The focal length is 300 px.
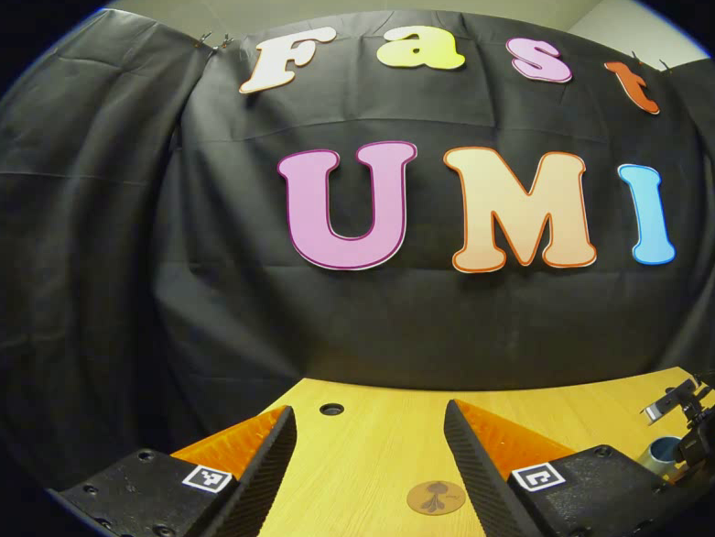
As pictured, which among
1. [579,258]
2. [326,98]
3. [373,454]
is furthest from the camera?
[326,98]

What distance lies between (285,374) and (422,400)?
34.7cm

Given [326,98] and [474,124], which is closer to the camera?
[474,124]

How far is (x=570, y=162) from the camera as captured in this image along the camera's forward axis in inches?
20.60

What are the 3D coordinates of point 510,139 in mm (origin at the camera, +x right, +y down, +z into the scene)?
(355, -352, 564)

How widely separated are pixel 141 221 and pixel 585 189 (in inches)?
45.62

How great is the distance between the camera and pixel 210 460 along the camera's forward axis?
0.253 feet

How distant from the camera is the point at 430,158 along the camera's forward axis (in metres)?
0.597

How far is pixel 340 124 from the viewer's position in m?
0.647

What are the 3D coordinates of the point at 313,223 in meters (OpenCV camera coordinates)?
(-0.099, -0.116, 0.645)

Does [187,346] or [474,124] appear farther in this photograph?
[187,346]

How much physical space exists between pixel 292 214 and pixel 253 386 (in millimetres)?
507

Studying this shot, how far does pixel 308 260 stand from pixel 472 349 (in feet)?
1.424

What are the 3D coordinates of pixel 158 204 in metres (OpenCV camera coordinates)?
(-0.597, -0.222, 0.716)

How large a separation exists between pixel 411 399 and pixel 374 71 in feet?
3.151

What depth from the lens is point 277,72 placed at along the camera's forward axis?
2.331ft

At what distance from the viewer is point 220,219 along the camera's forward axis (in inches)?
27.64

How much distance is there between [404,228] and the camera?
1.988 feet

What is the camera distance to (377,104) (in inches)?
25.01

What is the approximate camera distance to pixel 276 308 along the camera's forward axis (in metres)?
0.681

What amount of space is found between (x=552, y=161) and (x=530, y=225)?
199mm

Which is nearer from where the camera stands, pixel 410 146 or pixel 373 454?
pixel 373 454

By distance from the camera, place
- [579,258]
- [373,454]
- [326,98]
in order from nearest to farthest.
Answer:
[373,454] → [579,258] → [326,98]
